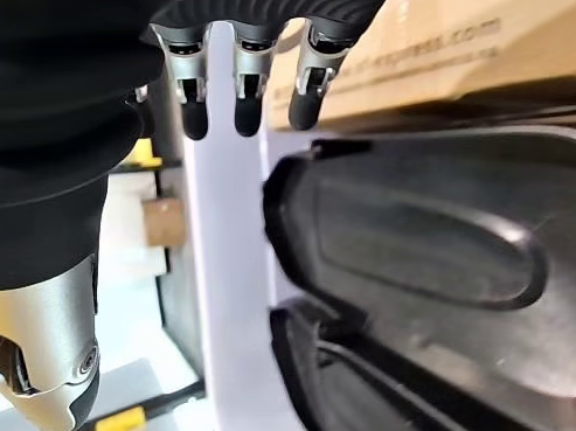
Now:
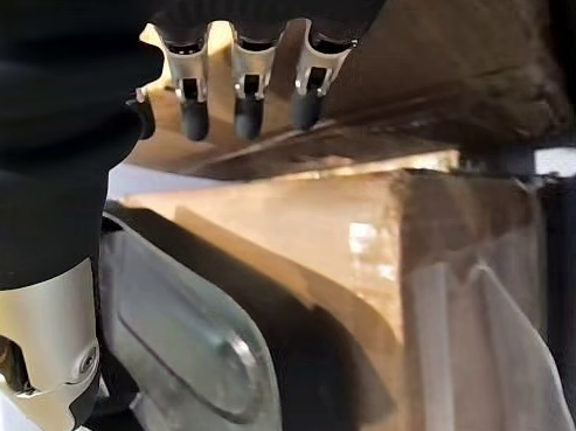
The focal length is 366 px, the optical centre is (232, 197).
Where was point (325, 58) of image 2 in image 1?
on the gripper
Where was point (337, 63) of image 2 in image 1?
on the gripper
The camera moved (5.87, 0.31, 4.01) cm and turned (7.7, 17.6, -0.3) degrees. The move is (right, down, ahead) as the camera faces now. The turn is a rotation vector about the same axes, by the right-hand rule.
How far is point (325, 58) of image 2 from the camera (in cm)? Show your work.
In image 1: it moves with the camera, so can't triangulate
Depth by eye ≈ 11.8 cm
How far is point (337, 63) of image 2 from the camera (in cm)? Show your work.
In image 1: it moves with the camera, so can't triangulate
Depth by eye ≈ 12.0 cm
